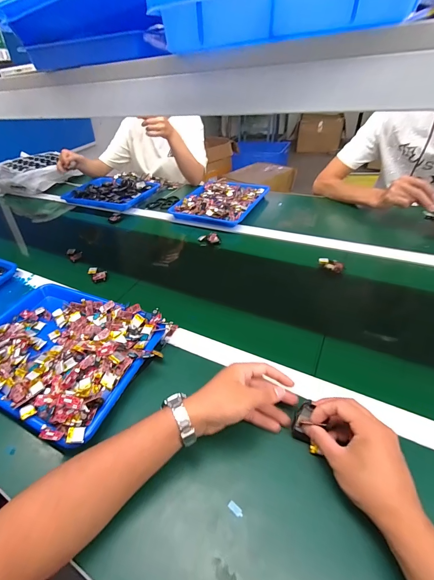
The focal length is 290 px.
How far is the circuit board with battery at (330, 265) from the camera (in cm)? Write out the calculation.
Endpoints: (317, 261), (343, 269)
Actual size ≈ 6.2 cm
Size in the image = sqrt((343 - 317)^2 + (269 - 261)^2) = 27 px
Depth = focal length * actual size / size in the image = 290 * 6.2 / 27 = 66.6 cm
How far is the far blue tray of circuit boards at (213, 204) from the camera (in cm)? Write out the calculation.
Endpoints: (168, 211), (269, 188)
Actual size ≈ 35.5 cm
Size in the image = sqrt((269 - 168)^2 + (211 - 188)^2) = 104 px
Depth = focal length * actual size / size in the image = 290 * 35.5 / 104 = 99.0 cm
